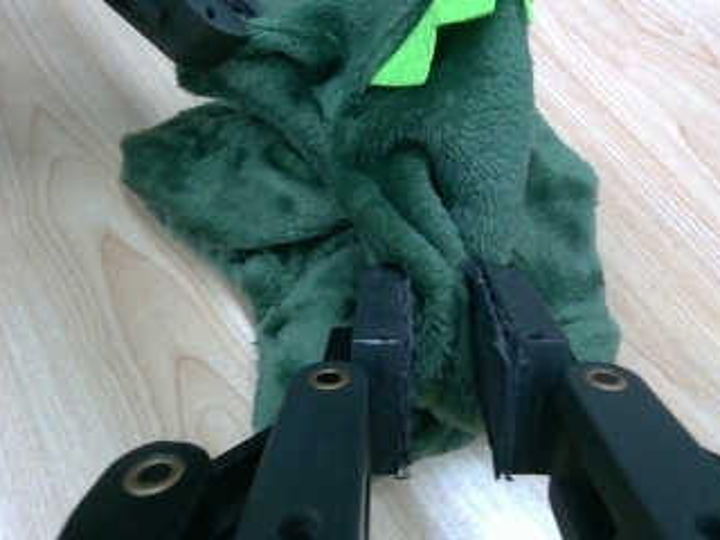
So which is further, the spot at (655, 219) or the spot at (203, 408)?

spot at (655, 219)

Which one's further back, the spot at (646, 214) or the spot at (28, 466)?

spot at (646, 214)

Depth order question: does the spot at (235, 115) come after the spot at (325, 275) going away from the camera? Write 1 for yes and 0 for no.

1

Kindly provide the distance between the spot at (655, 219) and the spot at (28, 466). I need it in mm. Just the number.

233

